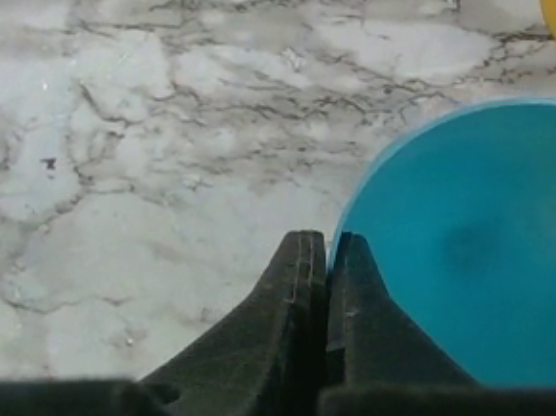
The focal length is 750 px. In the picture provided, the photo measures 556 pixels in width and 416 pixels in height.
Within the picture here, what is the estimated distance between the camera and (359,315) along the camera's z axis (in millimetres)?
100

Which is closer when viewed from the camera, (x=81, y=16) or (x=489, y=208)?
(x=489, y=208)

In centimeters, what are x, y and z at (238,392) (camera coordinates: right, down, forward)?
(-0.4, 1.8, 7.6)

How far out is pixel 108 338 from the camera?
1.115 feet

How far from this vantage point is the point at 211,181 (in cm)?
33.2

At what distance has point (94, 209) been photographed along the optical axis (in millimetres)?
337

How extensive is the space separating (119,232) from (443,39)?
0.16 meters

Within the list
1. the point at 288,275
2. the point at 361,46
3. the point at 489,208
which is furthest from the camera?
the point at 361,46

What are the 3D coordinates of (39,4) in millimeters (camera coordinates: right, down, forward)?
(-103, -89, 334)

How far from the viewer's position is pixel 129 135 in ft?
1.09

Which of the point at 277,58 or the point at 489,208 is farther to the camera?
the point at 277,58

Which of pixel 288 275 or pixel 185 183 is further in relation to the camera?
pixel 185 183

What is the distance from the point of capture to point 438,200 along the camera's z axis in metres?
0.17

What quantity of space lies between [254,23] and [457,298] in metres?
0.18

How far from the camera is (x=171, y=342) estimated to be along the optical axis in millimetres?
338

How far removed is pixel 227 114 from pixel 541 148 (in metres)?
0.19

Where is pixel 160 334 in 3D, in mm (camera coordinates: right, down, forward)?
(-50, 54, 338)

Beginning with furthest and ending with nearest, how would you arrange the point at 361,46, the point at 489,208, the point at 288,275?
1. the point at 361,46
2. the point at 489,208
3. the point at 288,275

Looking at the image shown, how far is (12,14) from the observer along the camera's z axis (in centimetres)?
33.5

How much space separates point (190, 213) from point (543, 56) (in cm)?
16.9

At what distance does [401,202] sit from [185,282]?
0.18 metres

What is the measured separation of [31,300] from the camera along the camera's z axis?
13.45 inches

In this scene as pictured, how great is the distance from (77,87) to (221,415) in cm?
28.8
